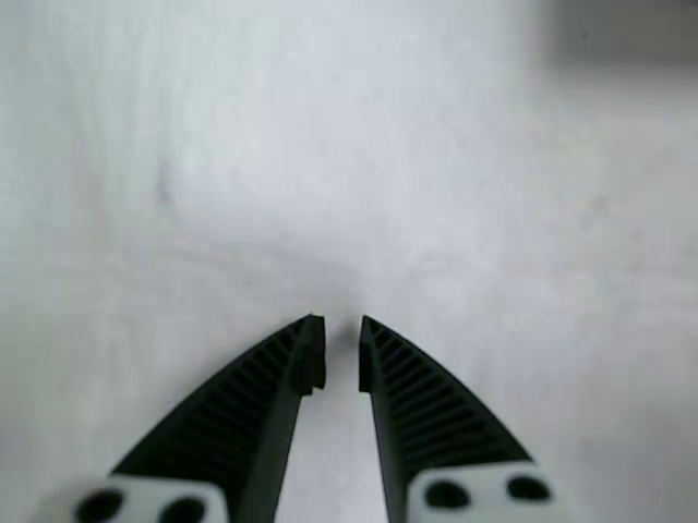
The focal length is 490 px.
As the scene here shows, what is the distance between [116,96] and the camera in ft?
0.46

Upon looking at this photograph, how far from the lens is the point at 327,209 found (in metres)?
0.14

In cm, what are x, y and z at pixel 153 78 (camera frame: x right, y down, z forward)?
(-5.5, -5.1, 14.0)

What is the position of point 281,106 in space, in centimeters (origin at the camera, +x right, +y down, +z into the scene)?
(-1.9, -4.4, 14.1)

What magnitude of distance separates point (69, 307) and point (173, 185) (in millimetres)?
47

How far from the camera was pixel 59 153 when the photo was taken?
0.14m

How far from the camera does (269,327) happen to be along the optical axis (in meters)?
0.14

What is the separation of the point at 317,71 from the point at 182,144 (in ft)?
0.14

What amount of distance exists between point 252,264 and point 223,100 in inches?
1.86

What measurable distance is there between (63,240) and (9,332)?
0.04 metres

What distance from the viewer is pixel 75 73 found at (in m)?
0.14

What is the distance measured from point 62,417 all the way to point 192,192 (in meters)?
0.08

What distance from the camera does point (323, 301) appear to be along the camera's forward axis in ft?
0.47

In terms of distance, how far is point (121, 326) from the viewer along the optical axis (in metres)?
0.14

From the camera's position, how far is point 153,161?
141mm

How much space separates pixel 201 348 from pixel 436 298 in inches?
2.82

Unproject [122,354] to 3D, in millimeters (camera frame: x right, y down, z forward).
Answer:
(-69, 29, 150)

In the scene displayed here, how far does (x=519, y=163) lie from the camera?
0.502 feet
